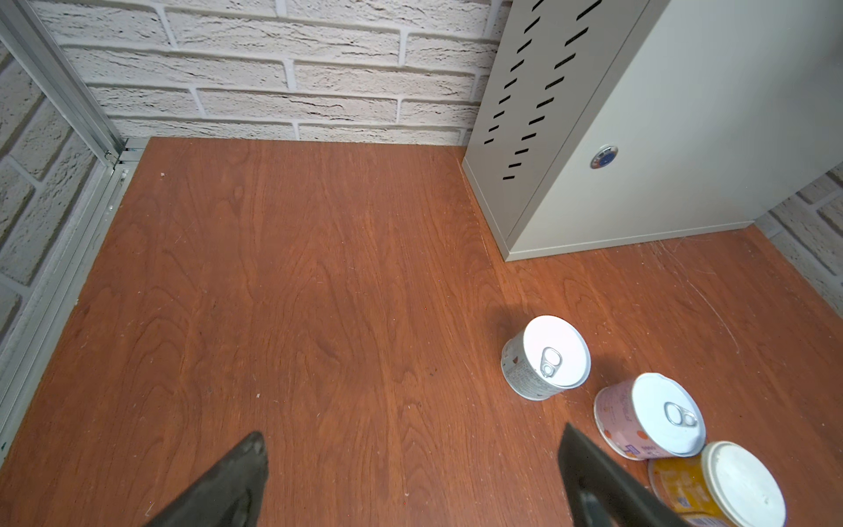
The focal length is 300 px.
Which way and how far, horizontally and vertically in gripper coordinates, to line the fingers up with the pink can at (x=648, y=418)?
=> right: 239 mm, then down: 166 mm
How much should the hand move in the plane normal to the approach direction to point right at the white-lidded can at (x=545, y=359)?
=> right: 144 mm, then down: 129 mm
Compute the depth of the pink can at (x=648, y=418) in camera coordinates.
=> 297 mm
